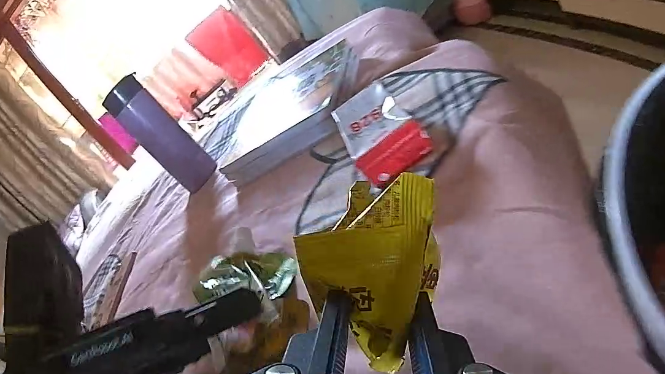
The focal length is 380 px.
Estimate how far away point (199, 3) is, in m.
2.77
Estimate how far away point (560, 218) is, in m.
0.15
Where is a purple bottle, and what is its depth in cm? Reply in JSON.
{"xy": [128, 102], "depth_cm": 42.7}
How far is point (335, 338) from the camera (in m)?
0.09
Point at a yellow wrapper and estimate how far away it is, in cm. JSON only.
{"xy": [381, 255], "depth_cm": 10.7}
